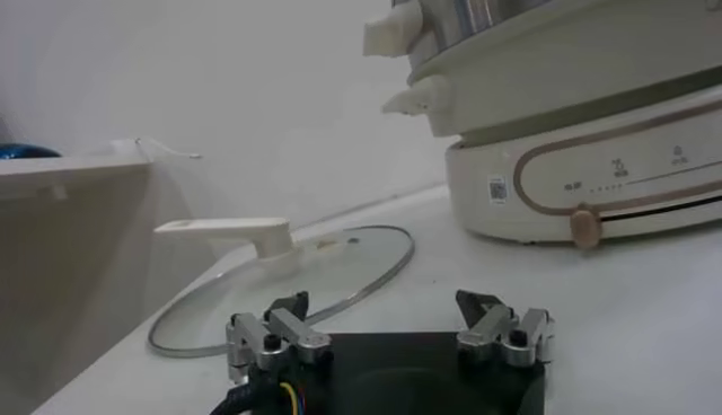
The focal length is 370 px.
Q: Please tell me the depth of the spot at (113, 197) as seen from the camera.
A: 723 millimeters
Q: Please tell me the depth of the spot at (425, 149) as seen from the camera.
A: 691 millimeters
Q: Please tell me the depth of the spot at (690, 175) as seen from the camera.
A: 215 millimeters
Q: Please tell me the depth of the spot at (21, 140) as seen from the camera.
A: 707 millimeters
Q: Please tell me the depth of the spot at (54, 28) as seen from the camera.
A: 666 millimeters
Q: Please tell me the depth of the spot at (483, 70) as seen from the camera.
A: 261 millimeters
